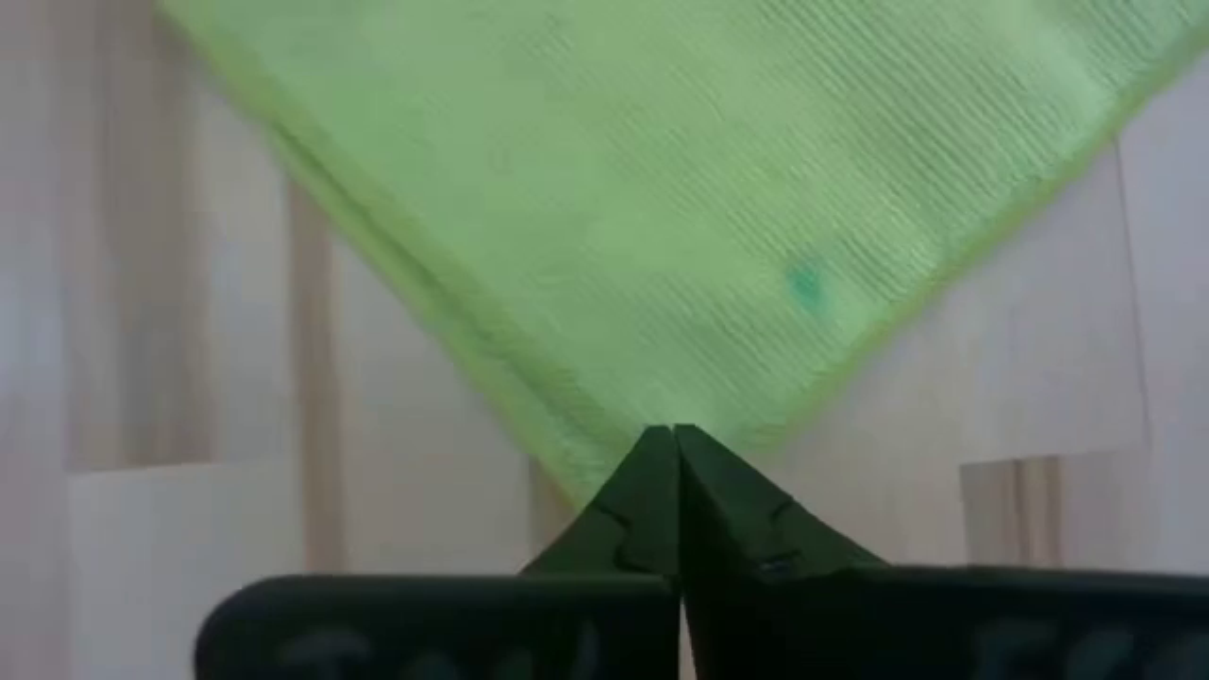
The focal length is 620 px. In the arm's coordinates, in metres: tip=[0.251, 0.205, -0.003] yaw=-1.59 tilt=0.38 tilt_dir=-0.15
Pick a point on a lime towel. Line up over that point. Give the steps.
Lime towel: pixel (662, 189)
Spot straight below the gripper: (655, 437)
Gap right in the picture ≈ 0.001 m
Gap up in the picture ≈ 0.049 m
Picture right, in the arm's axes = (cos(yaw), sin(yaw)) = (cos(-1.59), sin(-1.59)) = (-0.019, -1.000)
Picture up, in the arm's axes = (-sin(yaw), cos(yaw)) = (1.000, -0.019)
Move = gap right * picture right + gap up * picture up = 0.001 * (-0.019, -1.000) + 0.049 * (1.000, -0.019) = (0.049, -0.002) m
Target = tip + move = (0.251, 0.205) + (0.049, -0.002) = (0.300, 0.203) m
Length of the move = sqrt(0.049^2 + (-0.002)^2) = 0.049 m
Lined up already (within 0.02 m)? 0.049 >= 0.02, so no
